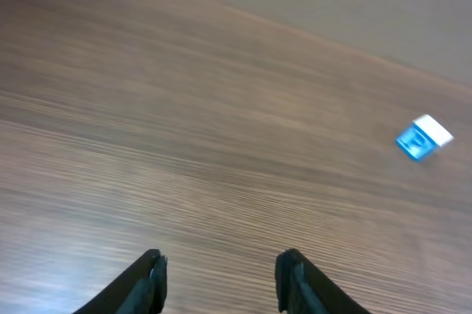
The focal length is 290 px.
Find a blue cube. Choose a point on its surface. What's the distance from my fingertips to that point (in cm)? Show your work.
Where the fingertips would meet: at (224, 264), depth ≈ 9.5 cm
Blue cube: at (425, 136), depth ≈ 27.8 cm
Ahead = object depth − fingertip depth = 27.8 − 9.5 = 18.3 cm
Right of the fingertips ≈ 19.3 cm
Down from the fingertips ≈ -5.7 cm
Straight-line distance = √(ahead² + right² + down²) = √(18.3² + 19.3² + (-5.7)²) = 27.2 cm
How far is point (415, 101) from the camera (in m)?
0.36
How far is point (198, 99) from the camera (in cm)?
26.5
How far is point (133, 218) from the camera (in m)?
0.19
